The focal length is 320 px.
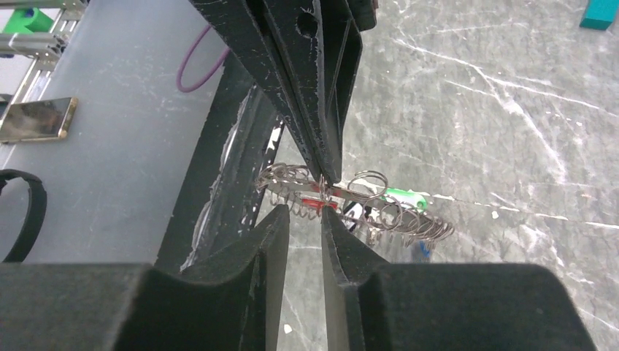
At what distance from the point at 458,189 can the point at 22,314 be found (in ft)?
1.150

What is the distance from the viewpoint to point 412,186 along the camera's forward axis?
0.346 metres

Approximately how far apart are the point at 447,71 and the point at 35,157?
0.659 meters

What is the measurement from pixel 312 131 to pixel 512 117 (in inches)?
11.51

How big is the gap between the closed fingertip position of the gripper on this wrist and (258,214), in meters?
0.248

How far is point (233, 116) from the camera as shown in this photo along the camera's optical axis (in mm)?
438

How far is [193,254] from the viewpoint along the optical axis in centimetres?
38.8

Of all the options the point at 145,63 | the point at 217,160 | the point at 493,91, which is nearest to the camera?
the point at 493,91

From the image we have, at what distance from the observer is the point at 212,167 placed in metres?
0.420

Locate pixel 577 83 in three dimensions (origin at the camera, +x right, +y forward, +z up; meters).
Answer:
(0.278, 0.332, 0.096)

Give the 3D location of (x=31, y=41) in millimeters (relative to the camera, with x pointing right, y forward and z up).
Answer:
(-555, 612, 258)

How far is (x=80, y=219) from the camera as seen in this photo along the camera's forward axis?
460 millimetres

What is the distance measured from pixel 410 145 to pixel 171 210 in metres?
0.315

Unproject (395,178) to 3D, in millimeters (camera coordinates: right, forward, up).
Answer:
(90, 354, -5)

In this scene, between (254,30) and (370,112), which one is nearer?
(254,30)

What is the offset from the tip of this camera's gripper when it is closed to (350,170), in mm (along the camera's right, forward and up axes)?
(47, 223, 23)

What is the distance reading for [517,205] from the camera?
1.023ft

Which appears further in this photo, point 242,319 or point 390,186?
point 390,186

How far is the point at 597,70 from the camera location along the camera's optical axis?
33.0 centimetres

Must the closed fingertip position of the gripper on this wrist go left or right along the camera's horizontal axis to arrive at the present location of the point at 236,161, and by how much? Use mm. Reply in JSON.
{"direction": "left", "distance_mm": 97}

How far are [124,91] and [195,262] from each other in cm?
32.6

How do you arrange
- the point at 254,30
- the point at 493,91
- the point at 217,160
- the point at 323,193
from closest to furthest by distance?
the point at 254,30 < the point at 323,193 < the point at 493,91 < the point at 217,160

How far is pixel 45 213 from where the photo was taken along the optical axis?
1.585 ft

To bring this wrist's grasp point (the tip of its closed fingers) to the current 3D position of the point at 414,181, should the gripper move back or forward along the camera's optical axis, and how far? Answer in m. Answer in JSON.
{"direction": "forward", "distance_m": 0.198}

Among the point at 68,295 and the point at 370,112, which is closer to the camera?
the point at 68,295

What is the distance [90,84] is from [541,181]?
2.252 feet

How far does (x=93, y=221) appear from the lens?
1.479ft
